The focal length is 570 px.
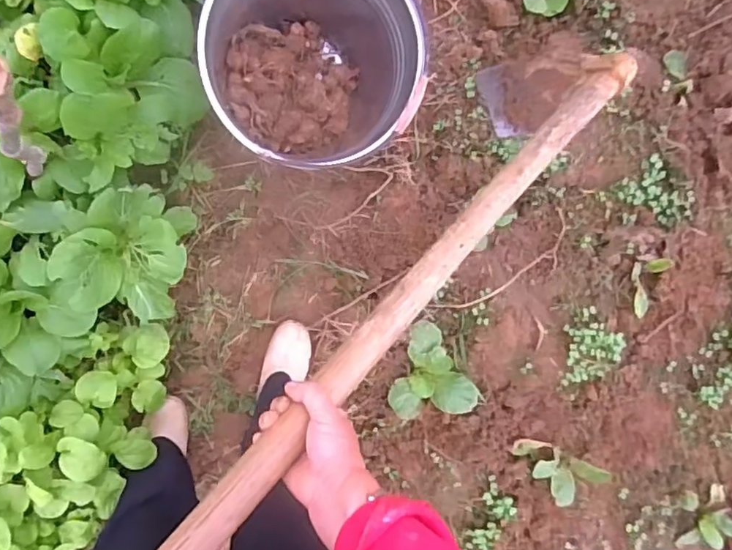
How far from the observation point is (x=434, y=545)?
40.9cm

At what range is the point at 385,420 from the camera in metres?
1.131

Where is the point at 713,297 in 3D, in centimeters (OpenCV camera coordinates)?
(71.9, 4.7, 128.3)

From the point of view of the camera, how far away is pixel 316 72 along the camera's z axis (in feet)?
3.484

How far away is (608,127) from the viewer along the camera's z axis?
122.4 cm

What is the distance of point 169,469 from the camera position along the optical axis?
105.7 cm

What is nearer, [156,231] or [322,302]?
[156,231]

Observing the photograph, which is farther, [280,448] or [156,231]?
[156,231]

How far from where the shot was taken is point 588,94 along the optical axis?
0.832 m

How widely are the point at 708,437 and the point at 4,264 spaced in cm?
142.0

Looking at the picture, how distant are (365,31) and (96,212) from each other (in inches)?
22.27

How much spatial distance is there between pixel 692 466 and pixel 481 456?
0.486 meters

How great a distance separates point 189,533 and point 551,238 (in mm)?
937

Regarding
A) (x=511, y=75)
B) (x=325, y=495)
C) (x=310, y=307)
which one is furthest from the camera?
(x=310, y=307)

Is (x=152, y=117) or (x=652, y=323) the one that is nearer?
(x=152, y=117)

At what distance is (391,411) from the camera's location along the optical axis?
1.123 metres

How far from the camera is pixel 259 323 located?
1.119m

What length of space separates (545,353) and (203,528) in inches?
35.23

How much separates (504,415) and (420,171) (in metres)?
0.514

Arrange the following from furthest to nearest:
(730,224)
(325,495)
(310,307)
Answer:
(730,224) > (310,307) > (325,495)

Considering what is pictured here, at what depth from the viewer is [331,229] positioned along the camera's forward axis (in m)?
1.130

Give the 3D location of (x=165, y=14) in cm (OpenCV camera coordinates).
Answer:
(-33.9, -43.5, 91.6)

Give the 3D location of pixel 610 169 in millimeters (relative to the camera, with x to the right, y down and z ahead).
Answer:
(484, -213, 1209)
